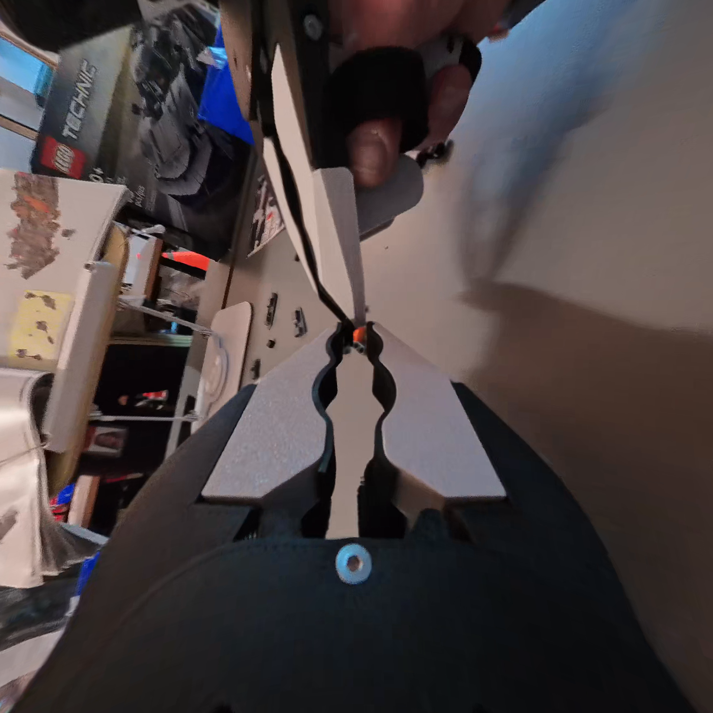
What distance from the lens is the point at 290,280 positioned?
1.190 feet

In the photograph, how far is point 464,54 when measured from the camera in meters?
0.140

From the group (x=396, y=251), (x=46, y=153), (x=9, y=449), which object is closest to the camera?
(x=396, y=251)

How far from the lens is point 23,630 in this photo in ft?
1.123

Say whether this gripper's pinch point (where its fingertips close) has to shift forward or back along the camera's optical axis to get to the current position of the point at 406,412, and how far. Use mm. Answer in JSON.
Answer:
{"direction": "back", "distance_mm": 68}

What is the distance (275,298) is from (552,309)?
308mm

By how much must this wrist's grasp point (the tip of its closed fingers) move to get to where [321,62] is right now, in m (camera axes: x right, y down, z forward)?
(-0.011, -0.078, -0.057)

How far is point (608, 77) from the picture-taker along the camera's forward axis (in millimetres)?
152

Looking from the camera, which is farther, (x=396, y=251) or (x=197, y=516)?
(x=396, y=251)

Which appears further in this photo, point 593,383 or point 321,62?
point 593,383

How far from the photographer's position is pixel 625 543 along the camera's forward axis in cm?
11.7

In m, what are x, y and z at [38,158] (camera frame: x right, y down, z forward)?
(-0.416, -0.259, 0.391)

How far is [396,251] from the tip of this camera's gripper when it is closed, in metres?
0.117

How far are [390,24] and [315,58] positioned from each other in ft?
0.119

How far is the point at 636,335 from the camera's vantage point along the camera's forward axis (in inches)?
4.96

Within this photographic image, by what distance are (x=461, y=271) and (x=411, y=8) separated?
12.1 cm

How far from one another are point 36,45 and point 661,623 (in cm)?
31.1

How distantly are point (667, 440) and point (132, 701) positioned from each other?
0.544ft

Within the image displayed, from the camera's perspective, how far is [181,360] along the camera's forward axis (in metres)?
1.443

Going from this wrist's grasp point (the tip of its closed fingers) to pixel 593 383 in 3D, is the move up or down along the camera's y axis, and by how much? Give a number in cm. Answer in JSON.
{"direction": "down", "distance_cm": 2.8}

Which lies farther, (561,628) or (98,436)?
(98,436)

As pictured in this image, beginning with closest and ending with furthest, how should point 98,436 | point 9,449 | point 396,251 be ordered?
point 396,251, point 9,449, point 98,436

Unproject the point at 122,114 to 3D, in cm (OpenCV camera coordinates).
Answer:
(-35.1, -36.3, 44.9)

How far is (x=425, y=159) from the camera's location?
23.1 centimetres

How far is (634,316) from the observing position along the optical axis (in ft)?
0.420

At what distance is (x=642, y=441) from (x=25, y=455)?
48.7cm

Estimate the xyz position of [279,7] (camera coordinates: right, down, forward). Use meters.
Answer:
(-0.024, -0.107, 0.092)
